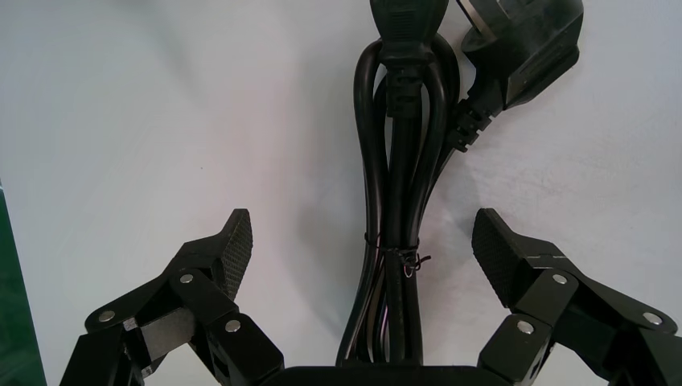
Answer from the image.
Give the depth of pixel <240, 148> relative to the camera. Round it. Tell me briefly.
Close to 19 centimeters.
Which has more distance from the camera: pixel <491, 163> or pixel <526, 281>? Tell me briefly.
Pixel <491, 163>, I'd say.
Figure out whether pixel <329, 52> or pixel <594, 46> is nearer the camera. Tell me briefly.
Going with pixel <594, 46>.
